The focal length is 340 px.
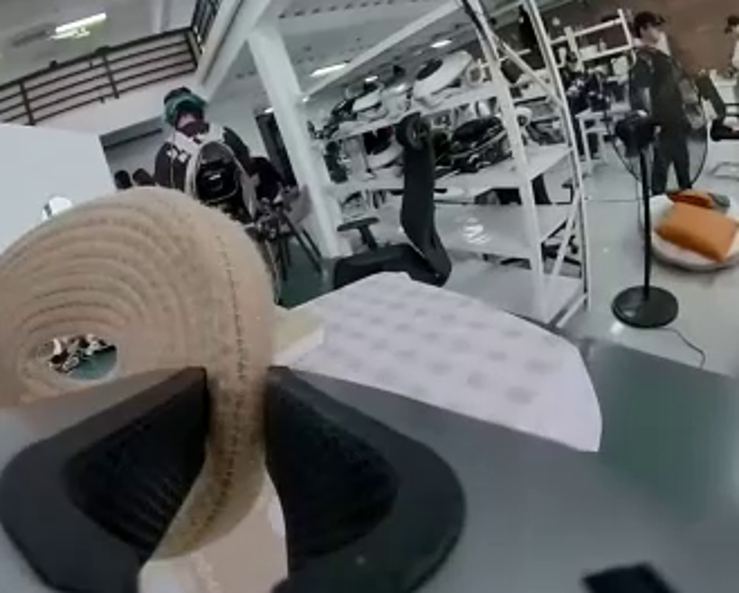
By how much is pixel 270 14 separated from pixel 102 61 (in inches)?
130.30

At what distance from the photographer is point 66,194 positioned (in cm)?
242.9

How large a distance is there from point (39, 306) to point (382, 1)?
488.1 cm

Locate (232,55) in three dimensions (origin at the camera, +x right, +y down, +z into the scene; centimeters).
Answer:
(-131.5, -258.9, 284.9)

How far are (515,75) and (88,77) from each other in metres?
5.337

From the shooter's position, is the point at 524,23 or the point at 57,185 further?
the point at 57,185

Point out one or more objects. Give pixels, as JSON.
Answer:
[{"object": "lid", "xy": [122, 322]}]

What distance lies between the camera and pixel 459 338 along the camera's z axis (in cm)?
72.0

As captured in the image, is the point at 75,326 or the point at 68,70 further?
the point at 68,70

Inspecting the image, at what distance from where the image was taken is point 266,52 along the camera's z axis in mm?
2412

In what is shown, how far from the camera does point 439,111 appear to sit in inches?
64.68

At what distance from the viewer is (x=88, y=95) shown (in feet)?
10.224

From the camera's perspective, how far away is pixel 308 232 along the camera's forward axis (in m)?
3.388

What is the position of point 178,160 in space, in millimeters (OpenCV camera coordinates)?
(-866, -621, 1322)

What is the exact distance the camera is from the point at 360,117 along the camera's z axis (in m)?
2.237

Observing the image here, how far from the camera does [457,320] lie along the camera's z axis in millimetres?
777

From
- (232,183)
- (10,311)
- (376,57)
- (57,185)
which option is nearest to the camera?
(10,311)

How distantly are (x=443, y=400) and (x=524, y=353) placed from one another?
0.558ft
